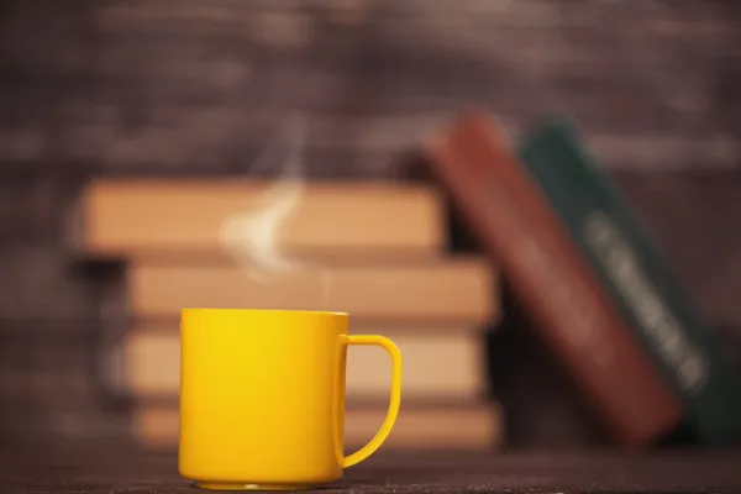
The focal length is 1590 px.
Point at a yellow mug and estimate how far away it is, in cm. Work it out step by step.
Location: (269, 398)
Edges: (180, 410), (400, 380)
Size in pixels = √((400 - 180)² + (410 - 380)²) = 222 px
Physical size ≈ 9.2 cm
Depth = focal length × physical size / size in pixels = 1590 × 9.2 / 222 = 65.9 cm
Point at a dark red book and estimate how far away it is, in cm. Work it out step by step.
Location: (553, 279)
Edges: (452, 126), (657, 437)
Size in pixels = √((657 - 452)² + (437 - 126)²) = 372 px
Physical size ≈ 23.0 cm
Depth = focal length × physical size / size in pixels = 1590 × 23.0 / 372 = 98.3 cm
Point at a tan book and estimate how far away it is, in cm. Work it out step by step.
Location: (252, 215)
Edges: (74, 215), (441, 215)
Size in pixels = 441 - 74 = 367 px
Physical size ≈ 23.0 cm
Depth = focal length × physical size / size in pixels = 1590 × 23.0 / 367 = 99.6 cm
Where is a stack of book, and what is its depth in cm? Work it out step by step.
Location: (305, 274)
Edges: (75, 226), (479, 341)
Size in pixels = √((479 - 75)² + (341 - 226)²) = 420 px
Physical size ≈ 26.0 cm
Depth = focal length × physical size / size in pixels = 1590 × 26.0 / 420 = 98.4 cm
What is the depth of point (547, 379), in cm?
108.6
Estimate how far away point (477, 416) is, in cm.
97.8
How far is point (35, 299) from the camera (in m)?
1.072
